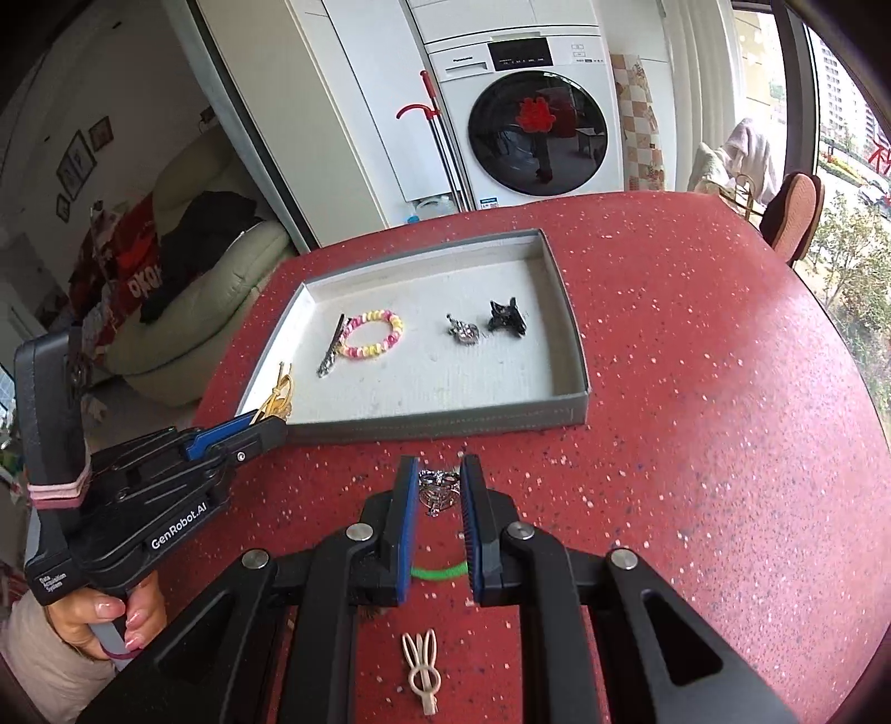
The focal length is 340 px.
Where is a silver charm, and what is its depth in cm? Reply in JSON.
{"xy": [440, 486], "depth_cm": 12.3}
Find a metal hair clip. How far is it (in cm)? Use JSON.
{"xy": [329, 358], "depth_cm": 32.2}
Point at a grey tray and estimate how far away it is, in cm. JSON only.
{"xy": [431, 385], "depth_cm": 27.3}
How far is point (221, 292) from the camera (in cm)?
83.7
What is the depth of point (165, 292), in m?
0.96
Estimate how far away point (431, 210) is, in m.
1.25
